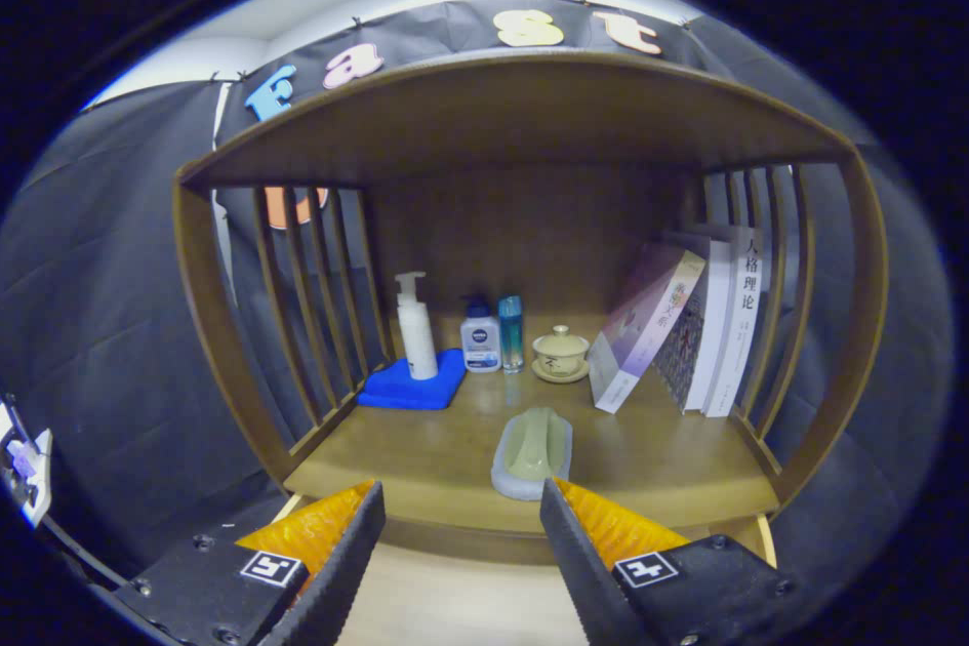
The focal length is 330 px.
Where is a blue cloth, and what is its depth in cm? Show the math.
Location: (394, 390)
Opposite edges: (360, 396), (463, 375)
Span in the image = √((463 − 360)² + (396 − 375)²) = 105 px
Actual span ≈ 16.0 cm
Distance from the camera = focal length × actual span ÷ span in the image = 330 × 16.0 ÷ 105 = 50.3 cm
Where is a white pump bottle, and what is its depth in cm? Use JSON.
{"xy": [411, 311], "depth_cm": 47.1}
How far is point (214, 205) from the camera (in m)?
0.778
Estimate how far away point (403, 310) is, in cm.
47.3
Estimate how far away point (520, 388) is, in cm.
48.0
